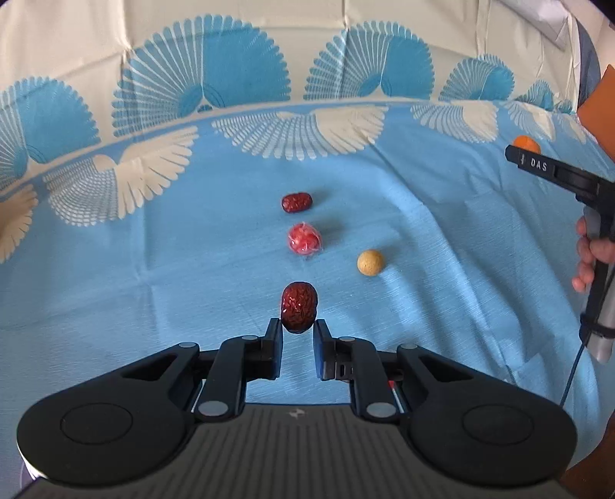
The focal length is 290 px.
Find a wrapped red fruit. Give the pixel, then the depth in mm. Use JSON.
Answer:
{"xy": [305, 239], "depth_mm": 264}

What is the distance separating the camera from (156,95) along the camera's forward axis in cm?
32.0

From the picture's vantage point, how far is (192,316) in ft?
0.810

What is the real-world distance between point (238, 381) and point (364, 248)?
23.3cm

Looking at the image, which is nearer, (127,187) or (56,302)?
(56,302)

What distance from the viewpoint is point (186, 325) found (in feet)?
0.794

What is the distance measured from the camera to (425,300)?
25.6cm

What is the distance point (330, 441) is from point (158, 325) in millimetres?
238

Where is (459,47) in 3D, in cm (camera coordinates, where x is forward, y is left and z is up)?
(38.2, -31.4, 41.4)

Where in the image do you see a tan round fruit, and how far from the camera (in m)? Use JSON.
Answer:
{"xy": [370, 262], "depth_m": 0.262}

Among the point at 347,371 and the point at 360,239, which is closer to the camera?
the point at 347,371

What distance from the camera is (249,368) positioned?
0.319 ft

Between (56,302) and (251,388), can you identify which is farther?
(56,302)

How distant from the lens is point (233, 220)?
30.2cm

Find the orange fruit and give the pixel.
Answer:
[527, 143]

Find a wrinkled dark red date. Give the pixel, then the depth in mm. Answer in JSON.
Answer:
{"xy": [299, 310], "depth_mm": 139}

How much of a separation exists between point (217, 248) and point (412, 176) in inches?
10.05

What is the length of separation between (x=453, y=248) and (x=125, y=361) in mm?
355

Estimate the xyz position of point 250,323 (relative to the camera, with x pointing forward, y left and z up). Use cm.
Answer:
(24.5, 4.3, -5.9)

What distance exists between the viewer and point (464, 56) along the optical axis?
0.400m

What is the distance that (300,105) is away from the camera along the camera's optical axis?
408mm
